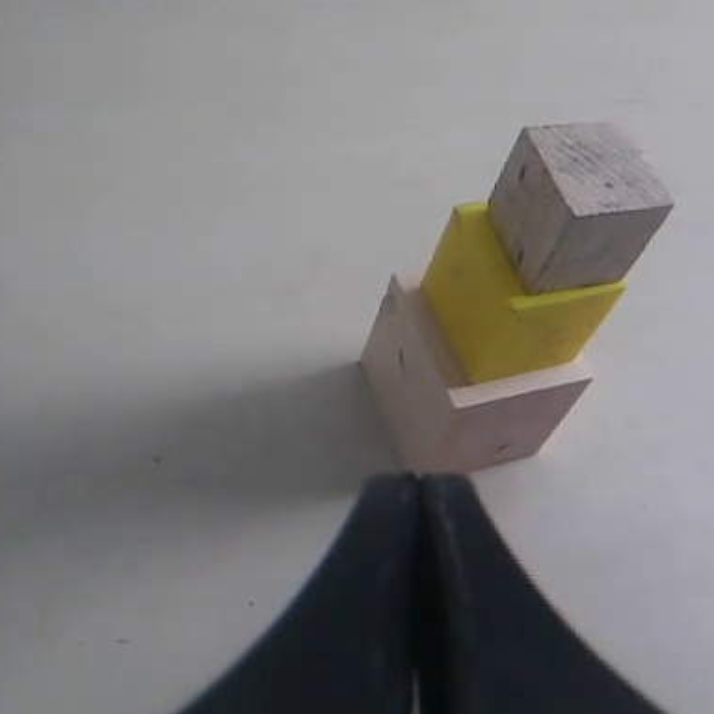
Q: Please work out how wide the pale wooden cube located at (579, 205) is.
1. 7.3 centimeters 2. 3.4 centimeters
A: 1. 7.3 centimeters
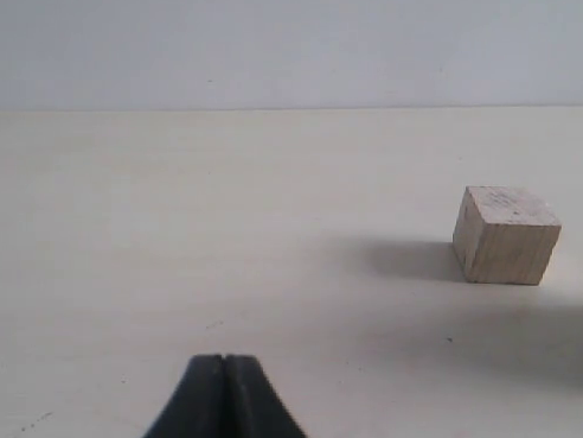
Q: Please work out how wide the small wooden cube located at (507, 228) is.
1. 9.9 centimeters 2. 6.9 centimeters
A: 2. 6.9 centimeters
